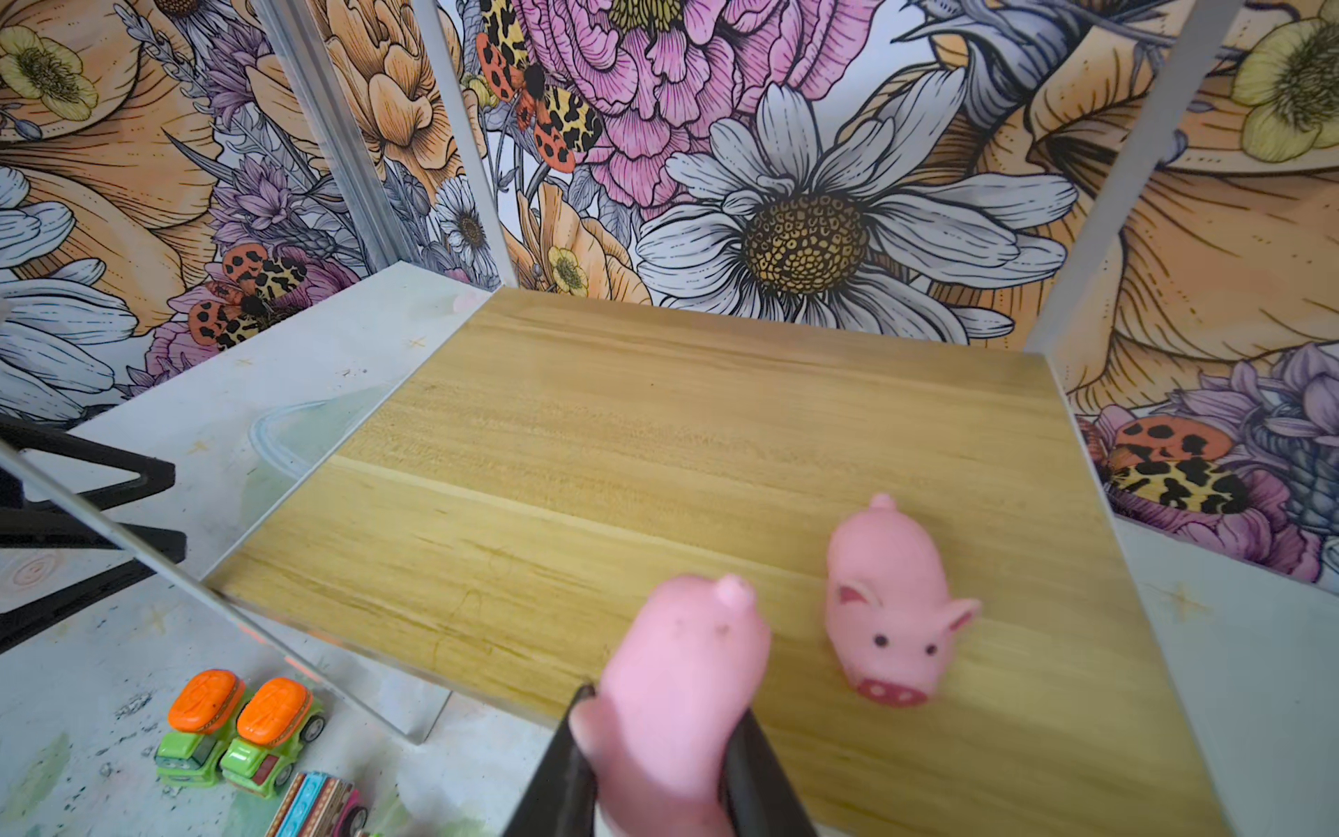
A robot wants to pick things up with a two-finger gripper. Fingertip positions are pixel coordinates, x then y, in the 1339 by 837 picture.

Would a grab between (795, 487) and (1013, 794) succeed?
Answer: Yes

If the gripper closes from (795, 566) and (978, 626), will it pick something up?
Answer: Yes

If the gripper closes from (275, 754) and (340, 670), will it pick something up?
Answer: No

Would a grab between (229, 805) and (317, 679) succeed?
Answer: Yes

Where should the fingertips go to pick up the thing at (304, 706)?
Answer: [[235, 806], [331, 688]]

